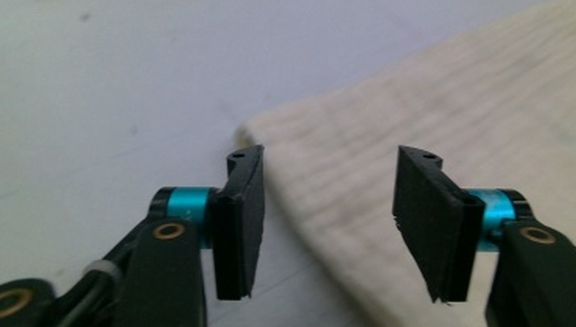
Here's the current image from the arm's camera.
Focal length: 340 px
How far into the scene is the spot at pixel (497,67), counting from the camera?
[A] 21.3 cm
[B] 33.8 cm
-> [A] 21.3 cm
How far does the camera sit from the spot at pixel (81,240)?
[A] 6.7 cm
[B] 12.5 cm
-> [B] 12.5 cm
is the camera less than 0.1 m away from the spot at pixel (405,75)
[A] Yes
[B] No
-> [B] No
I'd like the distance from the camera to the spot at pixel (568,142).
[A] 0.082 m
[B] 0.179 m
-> [B] 0.179 m
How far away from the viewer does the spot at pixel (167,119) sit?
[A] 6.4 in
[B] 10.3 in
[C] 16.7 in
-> [A] 6.4 in
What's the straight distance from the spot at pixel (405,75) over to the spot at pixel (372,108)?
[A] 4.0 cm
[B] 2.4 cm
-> [A] 4.0 cm
